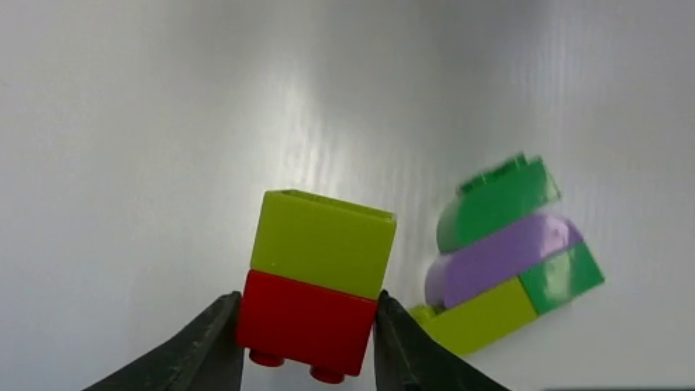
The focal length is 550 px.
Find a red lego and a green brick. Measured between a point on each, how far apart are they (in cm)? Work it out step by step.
Red lego: at (297, 321), depth ≈ 13.2 cm
Green brick: at (322, 241), depth ≈ 13.1 cm
Gap across the image ≈ 2.0 cm
Depth gap = 13.2 − 13.1 = 0.1 cm
Total distance = √(gap across the image² + depth gap²) = √(2.0² + 0.1²) = 2.0 cm
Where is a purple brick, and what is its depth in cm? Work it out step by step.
Position in the image: (463, 274)
Edges: (425, 292), (569, 221)
Size in the image = √((569 − 425)² + (292 − 221)²) = 161 px
Actual size ≈ 6.6 cm
Depth = focal length × actual size / size in the image = 550 × 6.6 / 161 = 22.5 cm
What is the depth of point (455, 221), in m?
0.224
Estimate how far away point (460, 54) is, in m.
0.261
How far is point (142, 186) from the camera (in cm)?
24.8
